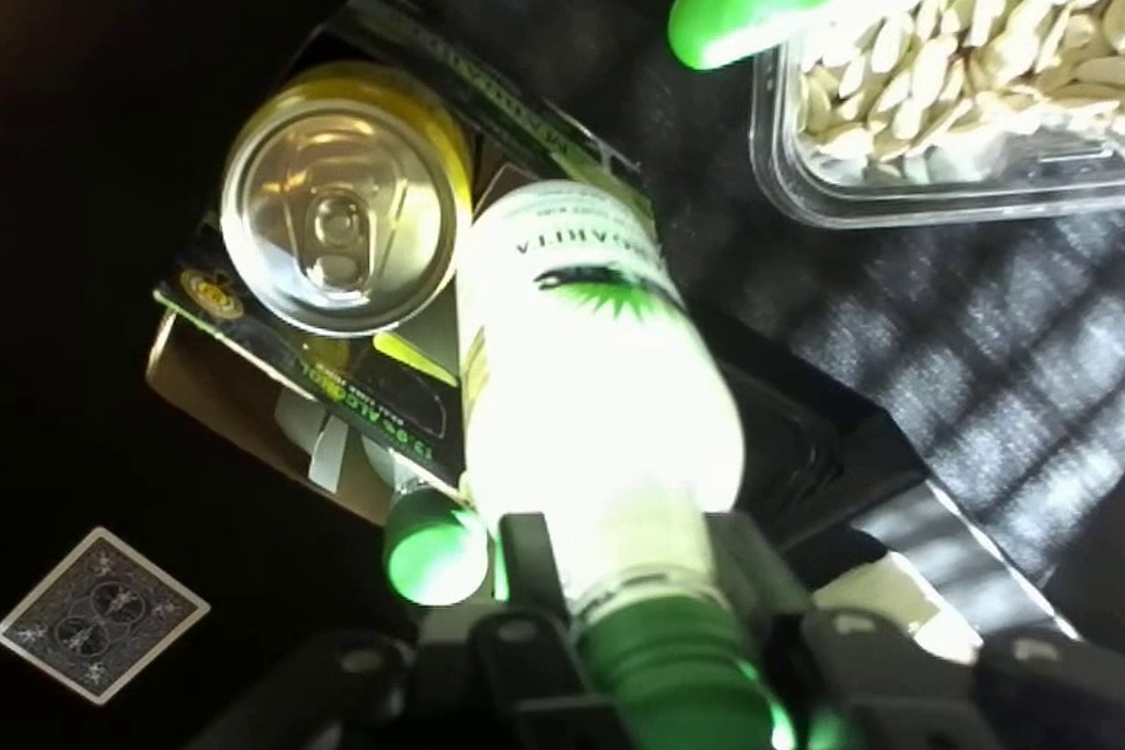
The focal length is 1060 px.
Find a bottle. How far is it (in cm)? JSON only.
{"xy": [603, 428], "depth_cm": 16.7}
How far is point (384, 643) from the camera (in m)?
0.124
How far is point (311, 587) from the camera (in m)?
0.491
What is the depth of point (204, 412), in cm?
30.7
